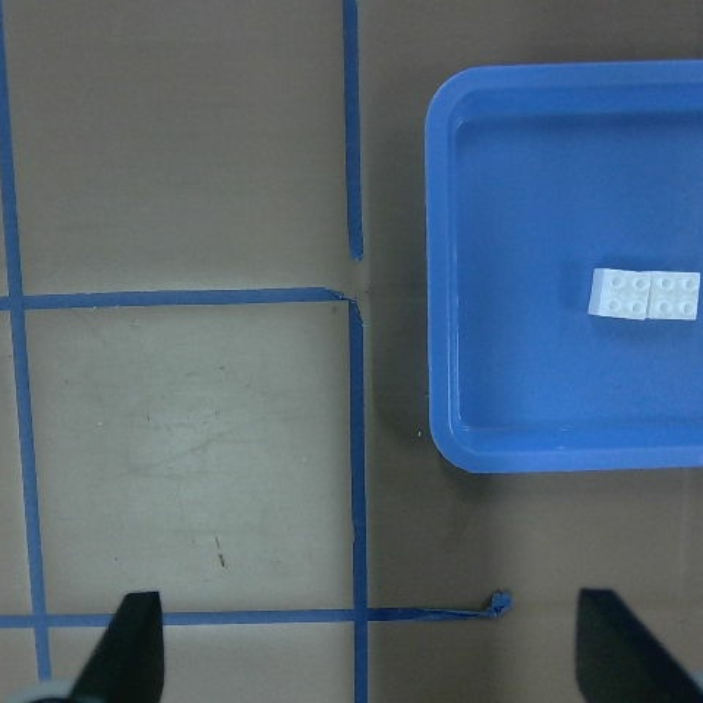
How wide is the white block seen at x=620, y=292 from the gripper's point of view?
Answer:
Roughly 3.6 cm.
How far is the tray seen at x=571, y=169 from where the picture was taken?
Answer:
That's 46.9 cm.
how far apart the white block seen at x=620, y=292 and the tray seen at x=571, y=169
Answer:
It comes to 9.1 cm.
